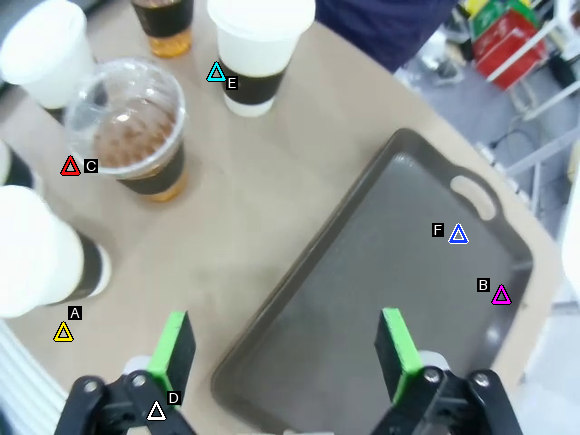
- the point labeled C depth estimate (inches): 12.7
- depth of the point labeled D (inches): 3.0
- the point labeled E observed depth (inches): 15.0
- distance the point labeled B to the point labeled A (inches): 22.2
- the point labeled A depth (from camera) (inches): 11.4
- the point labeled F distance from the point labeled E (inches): 14.9
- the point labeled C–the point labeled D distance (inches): 14.0
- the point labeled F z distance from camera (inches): 15.7
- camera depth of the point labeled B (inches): 15.6
